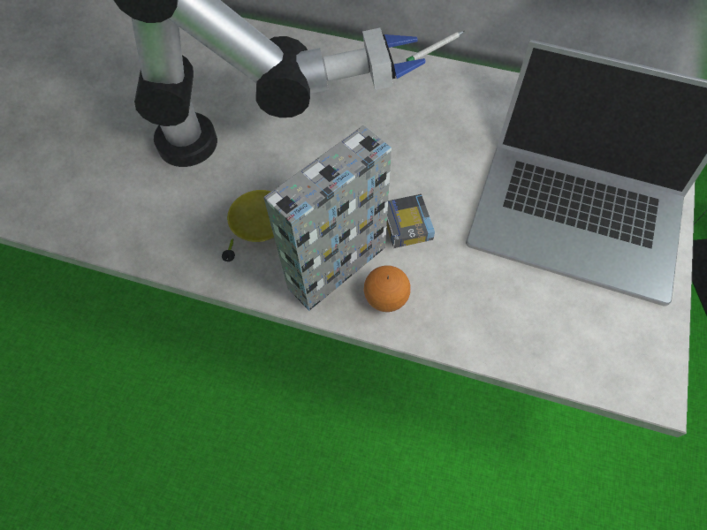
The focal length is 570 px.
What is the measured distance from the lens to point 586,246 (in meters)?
1.002

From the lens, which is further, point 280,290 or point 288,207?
point 280,290

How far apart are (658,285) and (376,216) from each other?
0.494 meters

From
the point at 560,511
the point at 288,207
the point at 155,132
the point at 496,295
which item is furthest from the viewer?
the point at 560,511

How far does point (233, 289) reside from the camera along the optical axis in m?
0.986

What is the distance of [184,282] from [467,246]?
499mm

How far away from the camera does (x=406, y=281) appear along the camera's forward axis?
0.923 meters

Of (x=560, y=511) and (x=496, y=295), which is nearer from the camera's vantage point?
(x=496, y=295)

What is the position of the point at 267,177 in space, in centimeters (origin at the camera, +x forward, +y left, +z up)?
(110.0, 16.5, 16.9)

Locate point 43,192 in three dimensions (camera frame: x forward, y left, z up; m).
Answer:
(1.091, 0.589, 0.139)

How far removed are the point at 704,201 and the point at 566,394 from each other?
1388 millimetres

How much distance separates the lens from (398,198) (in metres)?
1.072

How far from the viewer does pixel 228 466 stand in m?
1.533

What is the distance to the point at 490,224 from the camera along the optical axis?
1026mm

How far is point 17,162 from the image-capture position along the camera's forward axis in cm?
112.7

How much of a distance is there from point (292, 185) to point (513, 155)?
53.2 cm

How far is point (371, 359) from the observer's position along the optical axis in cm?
167.1

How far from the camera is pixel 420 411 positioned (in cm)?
159.6

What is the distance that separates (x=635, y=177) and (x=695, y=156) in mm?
101

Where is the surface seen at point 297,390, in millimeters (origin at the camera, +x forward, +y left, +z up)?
(1629, 159, -358)

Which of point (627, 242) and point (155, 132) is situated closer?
point (627, 242)

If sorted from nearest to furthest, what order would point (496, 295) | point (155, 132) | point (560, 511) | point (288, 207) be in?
point (288, 207)
point (496, 295)
point (155, 132)
point (560, 511)

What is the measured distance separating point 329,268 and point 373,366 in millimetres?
816
